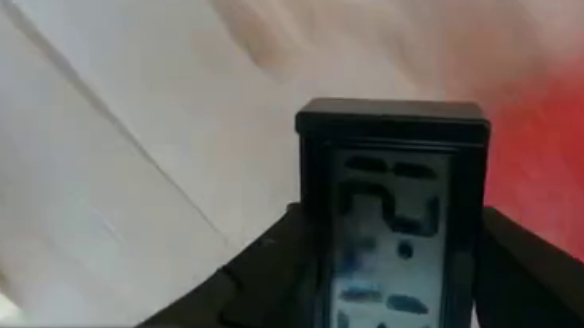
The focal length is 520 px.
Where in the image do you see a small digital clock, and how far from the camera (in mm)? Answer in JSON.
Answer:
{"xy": [390, 255], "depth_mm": 98}

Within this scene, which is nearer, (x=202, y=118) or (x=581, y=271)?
(x=581, y=271)

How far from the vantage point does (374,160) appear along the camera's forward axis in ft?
0.308

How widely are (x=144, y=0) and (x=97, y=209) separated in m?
0.070

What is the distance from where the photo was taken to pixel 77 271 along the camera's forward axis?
0.186 m

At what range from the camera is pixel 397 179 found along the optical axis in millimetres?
94

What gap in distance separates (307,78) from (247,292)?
10.5 centimetres

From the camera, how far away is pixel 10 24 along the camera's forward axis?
151mm

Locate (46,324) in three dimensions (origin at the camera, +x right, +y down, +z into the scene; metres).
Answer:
(-0.085, 0.056, 0.194)

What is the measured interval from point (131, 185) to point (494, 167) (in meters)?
0.126

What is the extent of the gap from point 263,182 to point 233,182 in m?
0.010

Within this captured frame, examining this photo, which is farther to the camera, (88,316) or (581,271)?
(88,316)

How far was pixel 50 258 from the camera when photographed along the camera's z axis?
18.3 centimetres

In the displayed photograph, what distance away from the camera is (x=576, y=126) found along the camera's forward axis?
179 mm

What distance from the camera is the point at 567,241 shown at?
20.1 cm

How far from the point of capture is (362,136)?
3.66 inches

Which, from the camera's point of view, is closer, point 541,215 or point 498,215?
point 498,215

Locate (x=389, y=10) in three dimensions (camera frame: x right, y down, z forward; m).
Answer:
(0.030, -0.048, 0.157)
